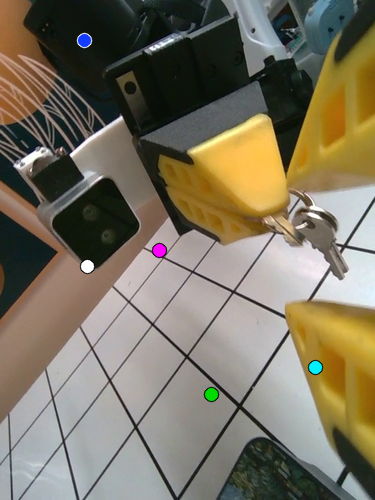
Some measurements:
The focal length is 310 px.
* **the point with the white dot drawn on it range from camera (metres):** 0.172
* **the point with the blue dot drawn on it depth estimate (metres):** 0.190
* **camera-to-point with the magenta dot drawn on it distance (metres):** 0.593
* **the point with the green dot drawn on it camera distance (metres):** 0.326
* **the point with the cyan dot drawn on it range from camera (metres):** 0.072
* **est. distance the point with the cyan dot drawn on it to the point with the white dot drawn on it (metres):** 0.133
